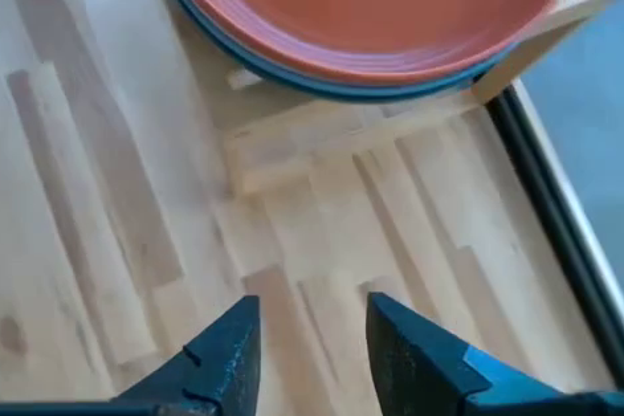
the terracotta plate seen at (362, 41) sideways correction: 1.1 inches right.
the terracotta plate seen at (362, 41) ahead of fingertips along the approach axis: 4.4 inches.
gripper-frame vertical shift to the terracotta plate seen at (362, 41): 2.8 inches up.
